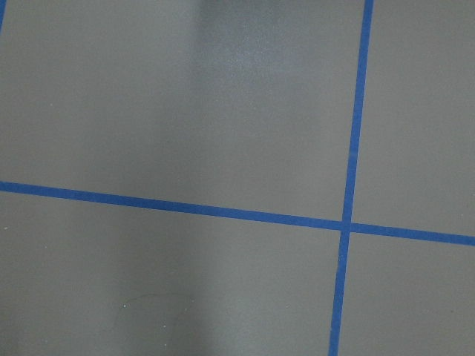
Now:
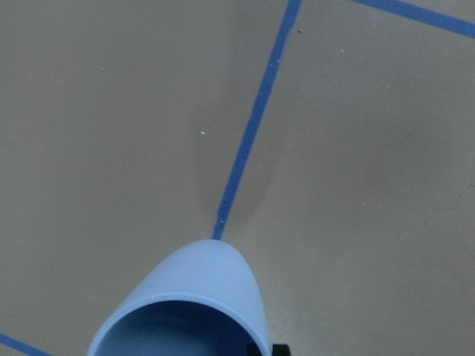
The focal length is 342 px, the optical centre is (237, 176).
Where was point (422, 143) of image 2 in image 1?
[82, 283]
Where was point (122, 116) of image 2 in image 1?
out of view
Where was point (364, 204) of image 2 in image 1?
[49, 341]
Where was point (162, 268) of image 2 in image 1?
out of view
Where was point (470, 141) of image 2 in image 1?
[116, 274]
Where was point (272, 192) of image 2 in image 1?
out of view
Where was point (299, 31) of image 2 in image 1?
out of view
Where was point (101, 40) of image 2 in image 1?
out of view
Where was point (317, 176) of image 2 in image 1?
[8, 327]
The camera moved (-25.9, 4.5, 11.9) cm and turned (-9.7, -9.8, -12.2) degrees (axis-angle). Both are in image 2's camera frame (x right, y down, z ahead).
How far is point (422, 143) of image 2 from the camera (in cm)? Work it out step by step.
In image 1: (82, 283)
Lens distortion: small
With the camera's turn undone = (82, 283) rotated by (9.7, 9.8, 12.2) degrees = (140, 192)
Disparity in x = 140 - 422 = -282 px
Pixels from centre = 140 - 237 = -97 px
Depth = (focal length * move right - pixels from centre * move ahead) / disparity = (342 * (-25.9) - (-97) * 11.9) / (-282) = (-8857.8 - (-1154.3)) / (-282) = -7703.5 / (-282) = 27.3 cm
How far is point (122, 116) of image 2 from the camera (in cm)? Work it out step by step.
In image 1: out of view, so can't triangulate
Estimated depth: about 30.1 cm
